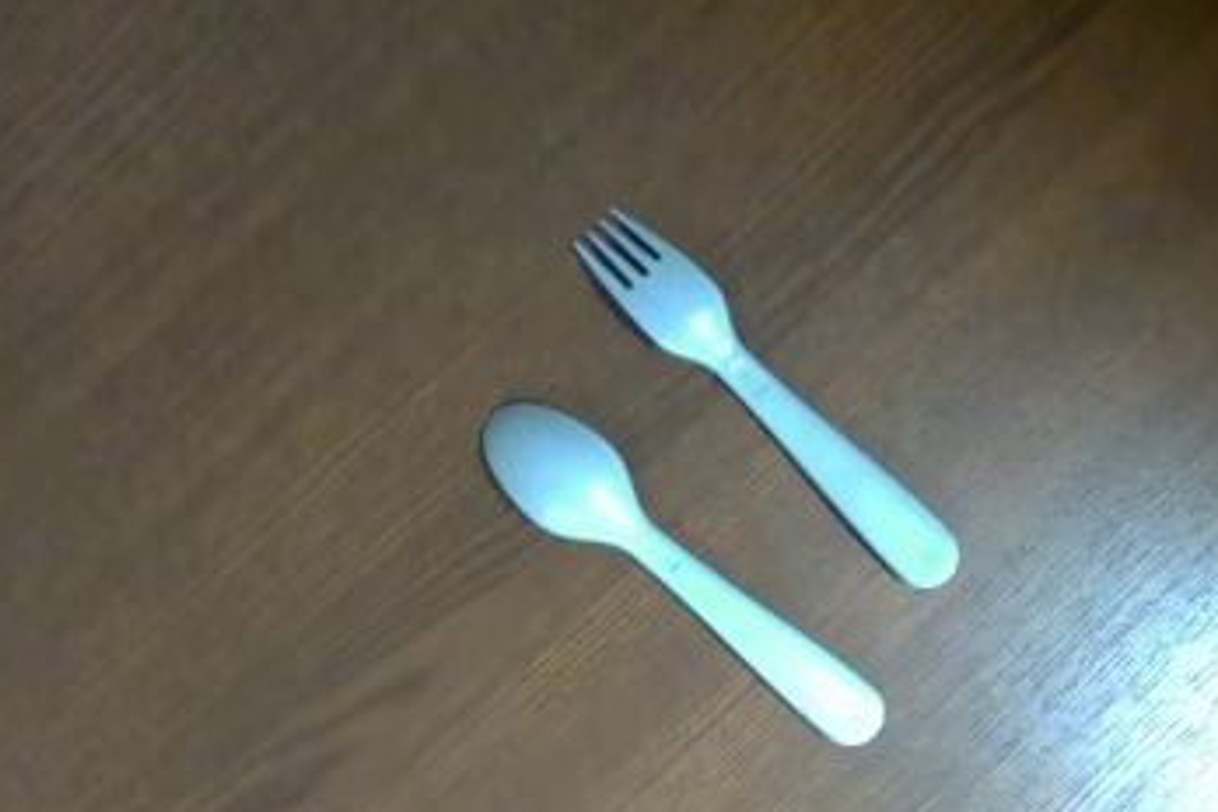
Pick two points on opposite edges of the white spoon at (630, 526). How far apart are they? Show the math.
Physical span: about 15.9 cm
Opposite edges: (492, 423), (884, 717)
Span in the image = sqrt((884 - 492)^2 + (717 - 423)^2) = 490 px
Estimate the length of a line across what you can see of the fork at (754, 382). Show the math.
Physical span: about 15.9 cm
Opposite edges: (595, 223), (946, 575)
Span in the image = sqrt((946 - 595)^2 + (575 - 223)^2) = 497 px
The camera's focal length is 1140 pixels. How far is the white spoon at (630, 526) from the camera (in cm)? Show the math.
Depth = focal length * physical span / span in the image = 1140 * 15.9 / 490 = 37.0 cm
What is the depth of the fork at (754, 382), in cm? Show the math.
Depth = focal length * physical span / span in the image = 1140 * 15.9 / 497 = 36.5 cm
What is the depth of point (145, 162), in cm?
33.8
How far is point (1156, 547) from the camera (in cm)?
38.8
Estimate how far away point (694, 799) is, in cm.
37.7
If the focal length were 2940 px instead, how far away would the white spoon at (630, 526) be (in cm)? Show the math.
Depth = focal length * physical span / span in the image = 2940 * 15.9 / 490 = 95.4 cm
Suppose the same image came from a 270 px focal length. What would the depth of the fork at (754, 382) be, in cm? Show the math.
Depth = focal length * physical span / span in the image = 270 * 15.9 / 497 = 8.6 cm
